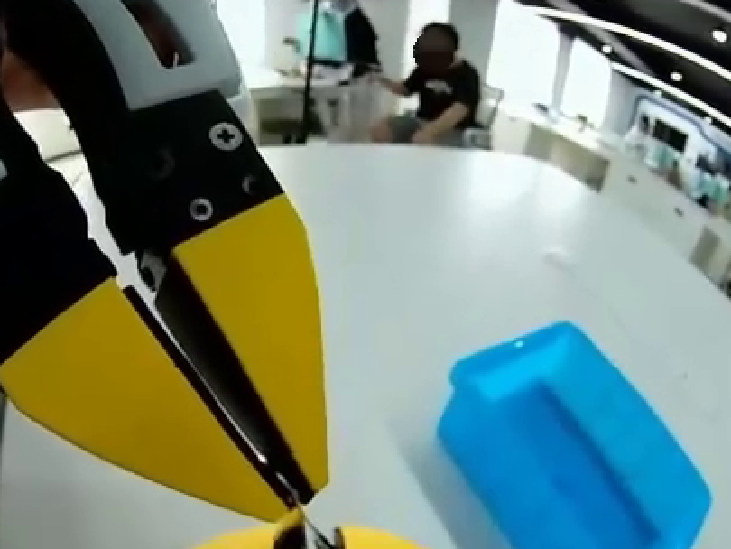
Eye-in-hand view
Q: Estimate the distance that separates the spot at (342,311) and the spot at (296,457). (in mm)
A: 224 millimeters.
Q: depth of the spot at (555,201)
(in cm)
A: 69.4 centimeters.
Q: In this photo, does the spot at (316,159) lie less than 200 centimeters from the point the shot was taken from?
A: Yes.
